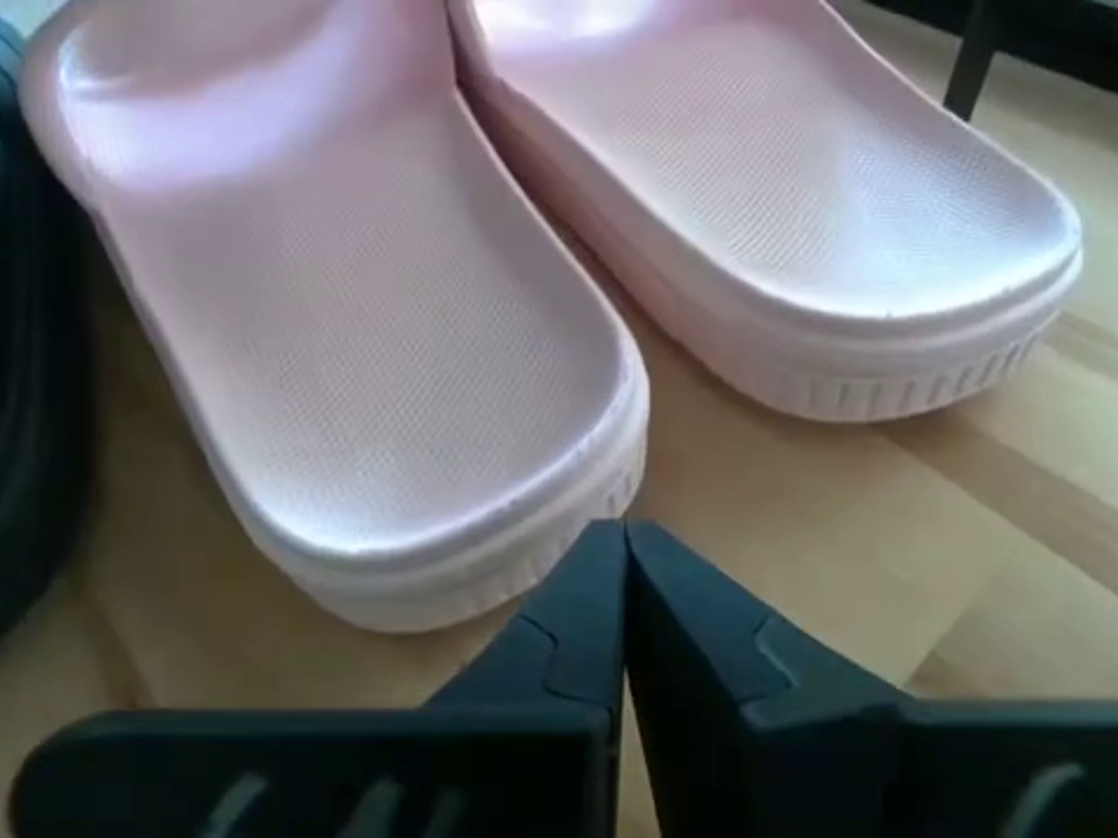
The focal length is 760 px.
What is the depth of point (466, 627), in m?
0.13
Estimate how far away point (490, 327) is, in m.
0.14
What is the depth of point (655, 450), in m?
0.15
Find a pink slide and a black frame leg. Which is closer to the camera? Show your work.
Pink slide: at (399, 357), depth ≈ 14.1 cm
Black frame leg: at (970, 91), depth ≈ 21.0 cm
Comparison: 14.1 < 21.0
Closer: pink slide
